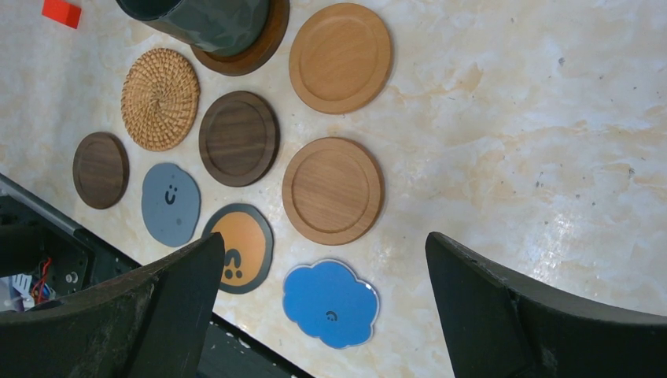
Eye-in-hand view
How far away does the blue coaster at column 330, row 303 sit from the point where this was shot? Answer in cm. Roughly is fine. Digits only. 29
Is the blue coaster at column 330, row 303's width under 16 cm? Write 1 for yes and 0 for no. 1
